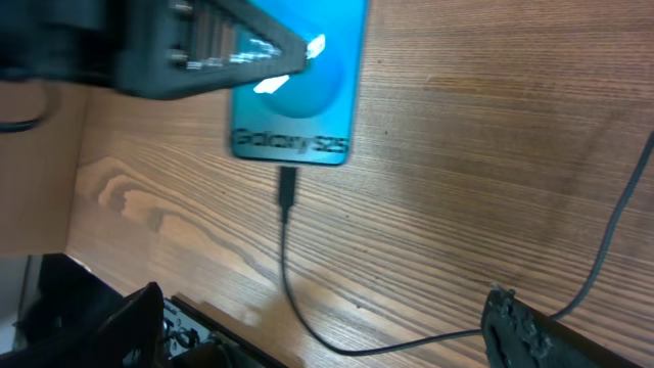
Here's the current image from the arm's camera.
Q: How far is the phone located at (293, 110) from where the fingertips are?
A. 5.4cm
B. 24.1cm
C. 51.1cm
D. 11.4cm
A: D
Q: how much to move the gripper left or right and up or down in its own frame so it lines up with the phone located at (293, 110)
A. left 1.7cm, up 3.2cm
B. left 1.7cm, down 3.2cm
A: A
